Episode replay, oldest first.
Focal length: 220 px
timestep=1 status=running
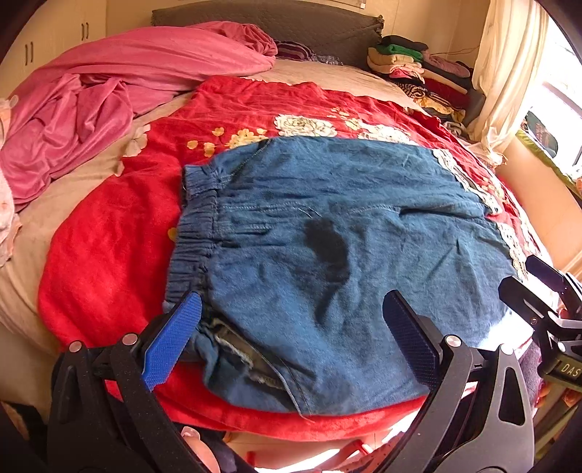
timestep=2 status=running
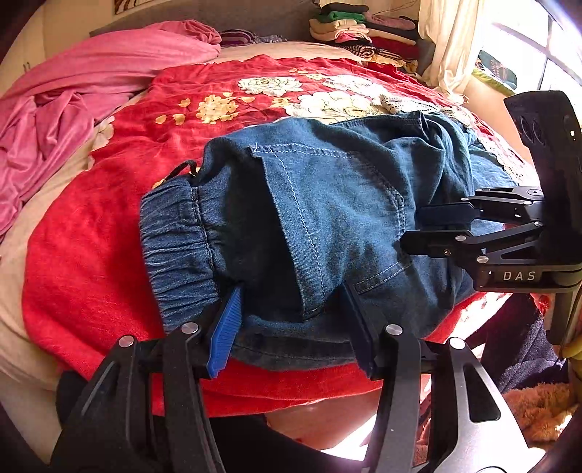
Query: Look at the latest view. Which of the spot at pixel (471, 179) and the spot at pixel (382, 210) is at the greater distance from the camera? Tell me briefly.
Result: Farther: the spot at pixel (471, 179)
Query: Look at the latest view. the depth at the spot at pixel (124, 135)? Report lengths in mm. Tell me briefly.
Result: It's about 239 mm away.
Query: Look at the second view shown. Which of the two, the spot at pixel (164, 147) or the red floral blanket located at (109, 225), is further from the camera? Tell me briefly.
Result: That's the spot at pixel (164, 147).
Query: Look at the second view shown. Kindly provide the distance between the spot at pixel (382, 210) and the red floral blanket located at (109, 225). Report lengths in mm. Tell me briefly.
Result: Looks like 215 mm.
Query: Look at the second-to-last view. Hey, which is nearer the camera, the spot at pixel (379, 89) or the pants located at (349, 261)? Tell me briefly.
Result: Closer: the pants located at (349, 261)
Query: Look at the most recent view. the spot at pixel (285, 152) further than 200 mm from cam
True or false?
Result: false
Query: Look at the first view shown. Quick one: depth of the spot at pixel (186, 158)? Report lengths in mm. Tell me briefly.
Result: It's about 286 mm away.
